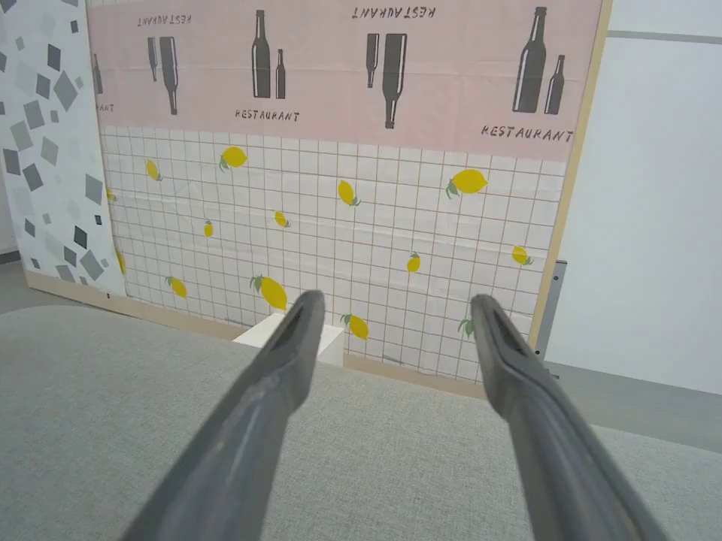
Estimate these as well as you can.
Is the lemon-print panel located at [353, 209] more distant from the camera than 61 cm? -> Yes
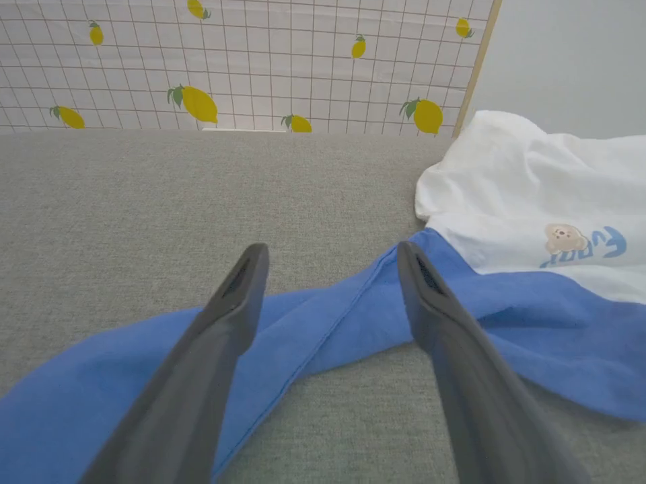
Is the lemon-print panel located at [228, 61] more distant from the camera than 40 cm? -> Yes
